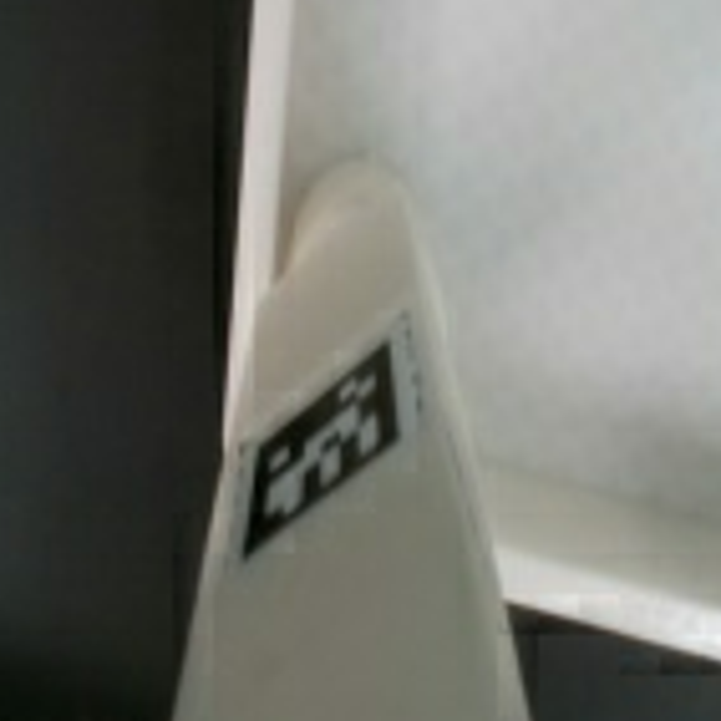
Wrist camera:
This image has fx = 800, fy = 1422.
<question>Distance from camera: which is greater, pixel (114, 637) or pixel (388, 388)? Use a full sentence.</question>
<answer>In terms of distance to the camera, between pixel (114, 637) and pixel (388, 388) the larger belongs to pixel (114, 637).</answer>
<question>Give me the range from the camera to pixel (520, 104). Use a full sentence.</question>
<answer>From where the picture was taken, pixel (520, 104) is about 17.4 cm away.</answer>
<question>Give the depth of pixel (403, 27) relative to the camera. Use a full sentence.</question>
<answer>The estimated depth of pixel (403, 27) from the camera is 17.1 cm.</answer>
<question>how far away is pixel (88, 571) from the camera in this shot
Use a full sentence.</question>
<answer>Relative to the camera, pixel (88, 571) sits at a depth of 19.6 cm.</answer>
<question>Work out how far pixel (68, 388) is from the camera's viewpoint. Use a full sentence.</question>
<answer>From where the picture was taken, pixel (68, 388) is about 18.7 cm away.</answer>
